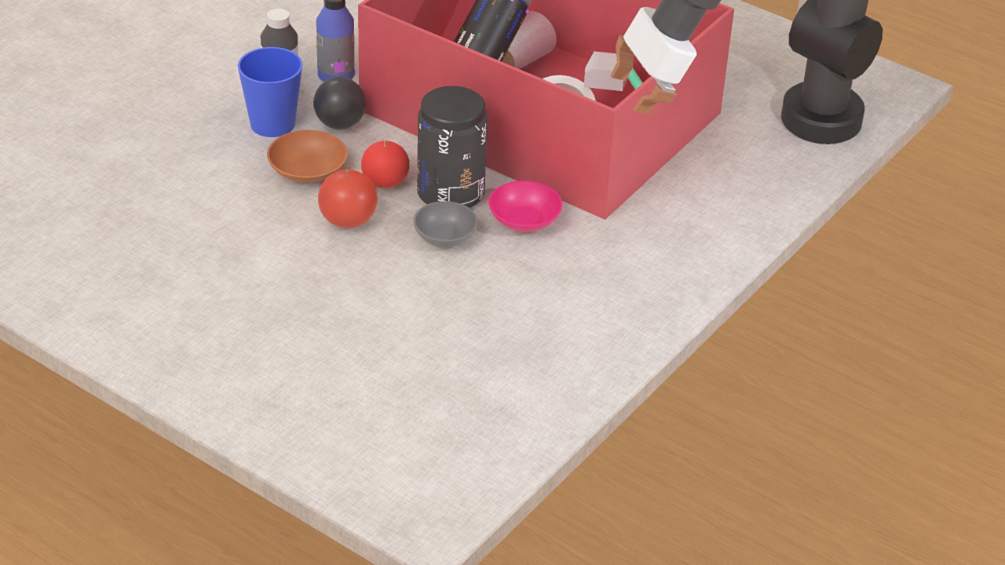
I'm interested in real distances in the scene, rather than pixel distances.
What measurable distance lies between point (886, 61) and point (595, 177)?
581 mm

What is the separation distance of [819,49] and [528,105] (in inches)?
16.00

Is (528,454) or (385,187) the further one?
(385,187)

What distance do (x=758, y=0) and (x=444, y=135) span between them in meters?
2.280

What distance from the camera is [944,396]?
3602mm

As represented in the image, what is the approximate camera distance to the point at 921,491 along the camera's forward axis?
3.416m

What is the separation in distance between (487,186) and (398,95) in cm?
18.3

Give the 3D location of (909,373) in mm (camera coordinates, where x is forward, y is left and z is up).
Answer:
(3645, -746, -168)

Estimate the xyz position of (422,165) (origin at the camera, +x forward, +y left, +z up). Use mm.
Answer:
(2538, 103, 150)

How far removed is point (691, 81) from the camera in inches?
103.32

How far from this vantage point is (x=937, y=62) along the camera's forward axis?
4442 mm

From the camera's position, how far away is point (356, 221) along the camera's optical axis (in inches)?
98.58

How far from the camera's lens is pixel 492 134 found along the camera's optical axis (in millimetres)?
2604

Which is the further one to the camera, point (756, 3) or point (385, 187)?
point (756, 3)

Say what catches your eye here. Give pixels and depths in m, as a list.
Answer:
- bottle (335, 41): 2.733 m
- block (602, 72): 2.674 m

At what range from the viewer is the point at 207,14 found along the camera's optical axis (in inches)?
114.29

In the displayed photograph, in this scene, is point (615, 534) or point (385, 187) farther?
point (615, 534)

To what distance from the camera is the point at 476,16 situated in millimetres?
2663
